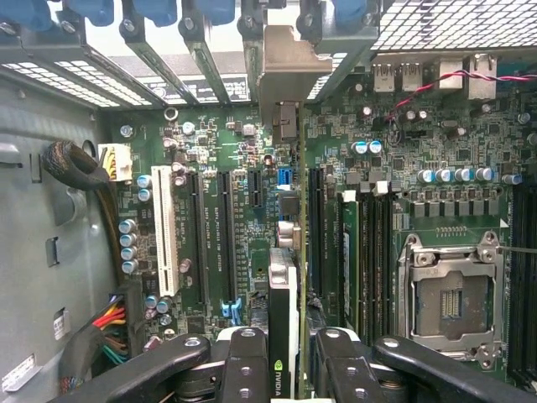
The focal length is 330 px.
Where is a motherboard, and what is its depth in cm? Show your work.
Location: (409, 192)
Edge pixels: (118, 186), (511, 232)
Size in the image = √((511 − 118)² + (232 − 186)²) = 396 px
Actual size ≈ 27.6 cm
Distance from the camera = focal length × actual size / size in the image = 330 × 27.6 / 396 = 23.0 cm
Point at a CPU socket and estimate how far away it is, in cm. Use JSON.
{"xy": [450, 285], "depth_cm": 23.1}
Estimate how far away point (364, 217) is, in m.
0.23
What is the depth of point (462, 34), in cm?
16.3
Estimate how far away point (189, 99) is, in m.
0.20
